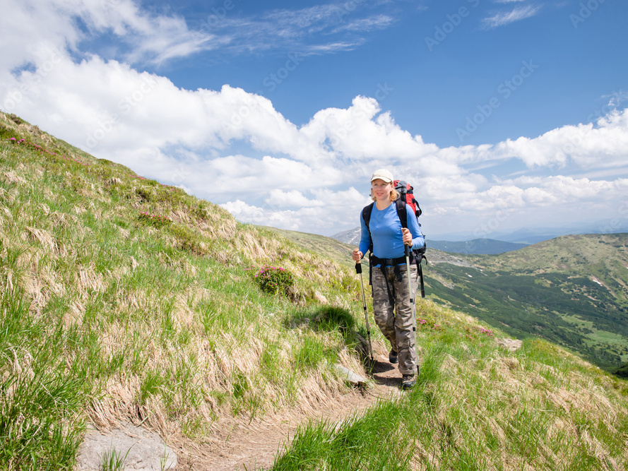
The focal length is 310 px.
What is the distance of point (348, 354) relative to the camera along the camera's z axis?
6790mm

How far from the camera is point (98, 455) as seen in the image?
9.75 ft

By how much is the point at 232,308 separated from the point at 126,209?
8188 millimetres

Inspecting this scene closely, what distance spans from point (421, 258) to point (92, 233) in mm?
7502

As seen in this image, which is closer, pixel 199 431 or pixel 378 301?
pixel 199 431

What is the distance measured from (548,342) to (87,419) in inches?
780

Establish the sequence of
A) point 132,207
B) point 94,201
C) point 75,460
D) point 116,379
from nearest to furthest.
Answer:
1. point 75,460
2. point 116,379
3. point 94,201
4. point 132,207

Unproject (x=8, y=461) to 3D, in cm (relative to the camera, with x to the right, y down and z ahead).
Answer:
(-255, 189, 251)

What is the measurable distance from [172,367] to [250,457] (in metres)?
1.59

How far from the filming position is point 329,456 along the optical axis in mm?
3455

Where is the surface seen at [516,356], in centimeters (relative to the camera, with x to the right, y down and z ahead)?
(568, 342, 896)

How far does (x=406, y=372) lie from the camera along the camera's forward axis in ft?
20.1

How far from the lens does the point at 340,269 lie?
16.3m

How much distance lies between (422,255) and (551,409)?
11.7ft

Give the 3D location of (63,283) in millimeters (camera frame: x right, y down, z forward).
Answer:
(-4050, 783, 4903)

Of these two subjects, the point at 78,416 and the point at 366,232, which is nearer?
the point at 78,416

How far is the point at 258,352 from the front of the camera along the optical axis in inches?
215

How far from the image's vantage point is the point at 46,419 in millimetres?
2837

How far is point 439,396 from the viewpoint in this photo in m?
5.32

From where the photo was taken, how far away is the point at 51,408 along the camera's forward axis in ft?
9.81

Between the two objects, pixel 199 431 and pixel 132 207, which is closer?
pixel 199 431

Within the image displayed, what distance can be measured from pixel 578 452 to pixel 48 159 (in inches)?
732

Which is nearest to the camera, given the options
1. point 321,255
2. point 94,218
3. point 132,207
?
point 94,218
